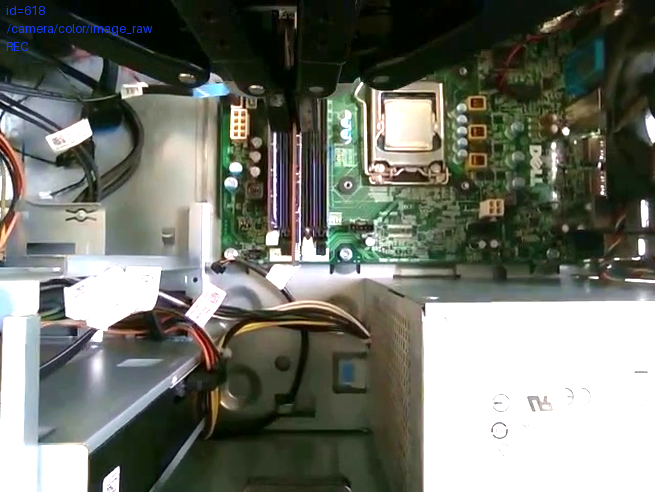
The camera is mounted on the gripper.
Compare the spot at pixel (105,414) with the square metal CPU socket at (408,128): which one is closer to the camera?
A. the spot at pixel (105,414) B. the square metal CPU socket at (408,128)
A
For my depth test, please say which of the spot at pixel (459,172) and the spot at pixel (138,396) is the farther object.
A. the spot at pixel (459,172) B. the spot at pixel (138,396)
A
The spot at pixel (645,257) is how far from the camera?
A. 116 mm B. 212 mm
B
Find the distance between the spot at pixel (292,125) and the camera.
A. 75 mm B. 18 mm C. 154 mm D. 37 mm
C
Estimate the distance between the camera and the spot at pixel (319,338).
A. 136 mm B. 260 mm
B
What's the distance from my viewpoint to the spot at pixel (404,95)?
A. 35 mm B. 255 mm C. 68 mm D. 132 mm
B
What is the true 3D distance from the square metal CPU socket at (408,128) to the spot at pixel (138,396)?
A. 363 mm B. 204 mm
B
